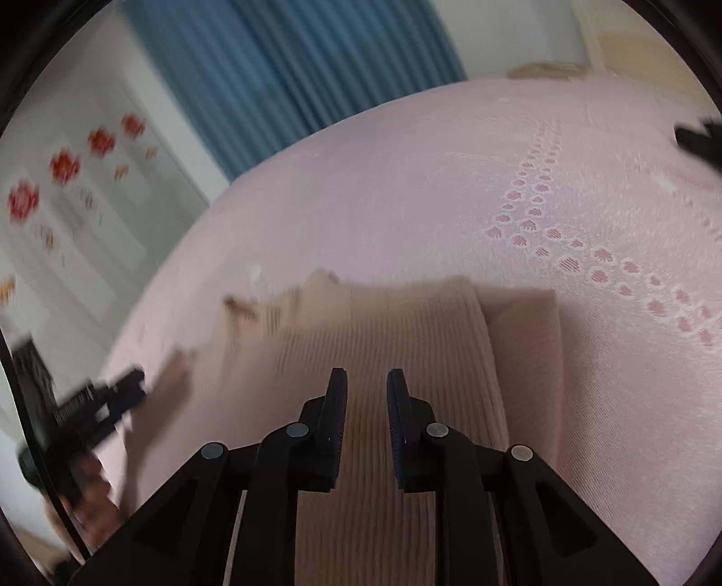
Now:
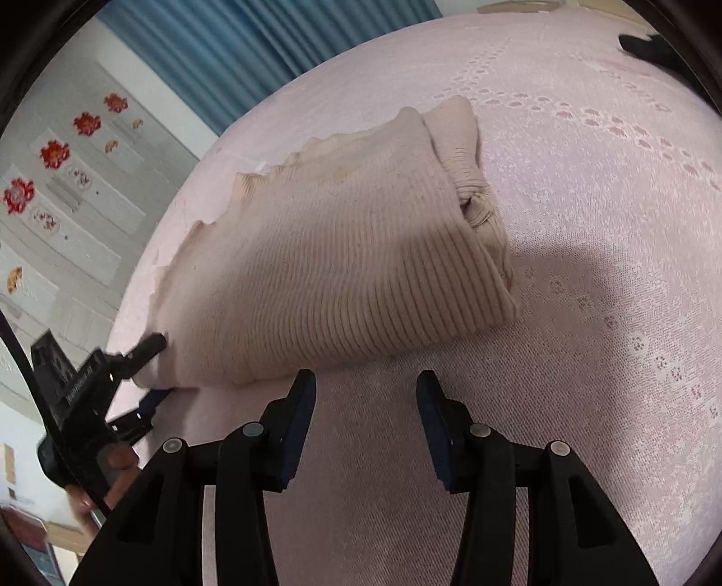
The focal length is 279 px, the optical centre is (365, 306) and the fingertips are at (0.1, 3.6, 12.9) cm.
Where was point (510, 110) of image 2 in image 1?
[594, 291]
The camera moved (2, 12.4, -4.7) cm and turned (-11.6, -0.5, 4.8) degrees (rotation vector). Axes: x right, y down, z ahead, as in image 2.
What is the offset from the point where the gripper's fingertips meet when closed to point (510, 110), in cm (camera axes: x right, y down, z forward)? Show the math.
Same point in image 1: (594, 291)
Lens distortion: too large to triangulate
Estimated depth ≈ 17.4 cm
Right of the camera ≈ 12.7 cm
Down from the camera ≈ -17.3 cm
From the fingertips = (right, down, depth) - fingertips = (12.7, -17.3, 17.4) - (0.1, 3.6, 12.9) = (12.6, -20.9, 4.5) cm
Would closing now pinch that exact spot? no
